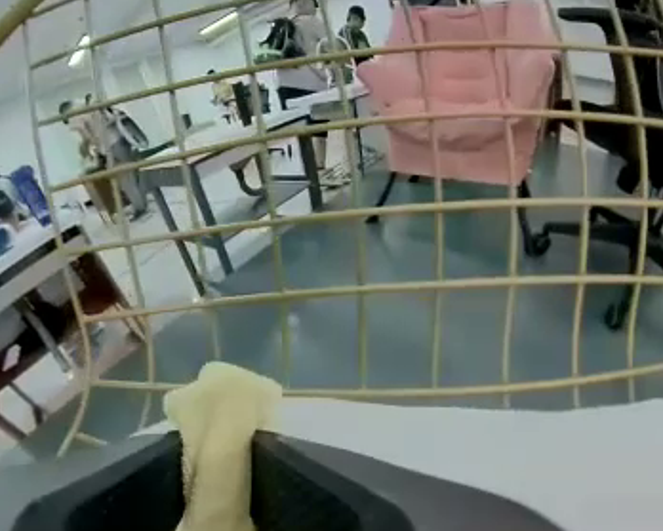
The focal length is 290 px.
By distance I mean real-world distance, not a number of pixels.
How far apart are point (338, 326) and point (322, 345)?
0.272 feet

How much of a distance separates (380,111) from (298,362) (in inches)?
34.08

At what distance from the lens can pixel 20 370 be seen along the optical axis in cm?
49.2

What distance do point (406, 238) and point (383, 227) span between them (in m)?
0.133

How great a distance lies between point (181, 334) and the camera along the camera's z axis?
2.691 ft

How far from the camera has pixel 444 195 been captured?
4.711 feet

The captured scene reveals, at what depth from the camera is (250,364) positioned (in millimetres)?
753

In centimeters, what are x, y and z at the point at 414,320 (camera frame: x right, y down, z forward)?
(24.2, 15.4, 85.4)

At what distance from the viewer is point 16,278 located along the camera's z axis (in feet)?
1.340

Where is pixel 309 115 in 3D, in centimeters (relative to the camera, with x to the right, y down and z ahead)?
(-6.6, -68.6, 125.8)

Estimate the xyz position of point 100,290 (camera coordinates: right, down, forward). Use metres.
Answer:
(-0.824, 0.083, 0.798)

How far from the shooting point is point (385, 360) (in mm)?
751

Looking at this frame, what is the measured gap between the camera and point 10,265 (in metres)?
0.402

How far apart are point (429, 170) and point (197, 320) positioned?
972mm

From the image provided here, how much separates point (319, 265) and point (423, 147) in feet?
1.871

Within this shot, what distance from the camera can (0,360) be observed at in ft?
1.596

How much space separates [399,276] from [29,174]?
112.9 centimetres

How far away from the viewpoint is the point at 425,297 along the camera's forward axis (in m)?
0.918
